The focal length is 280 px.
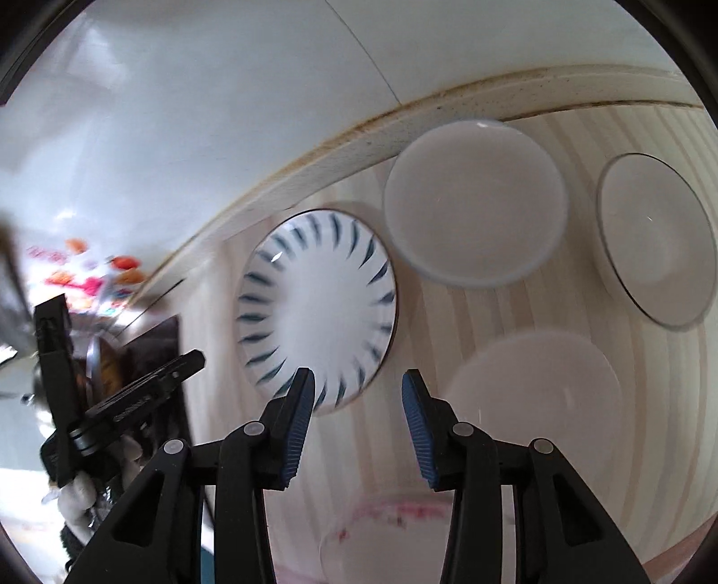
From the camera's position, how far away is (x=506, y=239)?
17.3 centimetres

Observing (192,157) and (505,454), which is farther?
(192,157)

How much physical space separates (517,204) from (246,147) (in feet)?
0.69

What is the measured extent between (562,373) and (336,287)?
19.3cm

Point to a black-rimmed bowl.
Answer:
(655,237)

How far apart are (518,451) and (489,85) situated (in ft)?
0.73

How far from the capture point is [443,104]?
0.16 m

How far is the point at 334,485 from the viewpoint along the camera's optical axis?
0.712ft

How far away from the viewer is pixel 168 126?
128mm

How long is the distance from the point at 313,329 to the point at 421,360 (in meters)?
0.10

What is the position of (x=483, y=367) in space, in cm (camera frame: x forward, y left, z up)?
(17.5, -8.7, -4.3)

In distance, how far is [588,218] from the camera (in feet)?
0.47

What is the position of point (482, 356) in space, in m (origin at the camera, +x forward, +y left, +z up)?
(0.176, -0.086, -0.036)

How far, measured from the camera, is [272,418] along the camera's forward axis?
0.08 meters

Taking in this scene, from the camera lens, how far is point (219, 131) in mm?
152

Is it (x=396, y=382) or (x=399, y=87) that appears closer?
(x=399, y=87)

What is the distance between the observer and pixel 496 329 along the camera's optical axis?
17.3cm

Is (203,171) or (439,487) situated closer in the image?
(439,487)
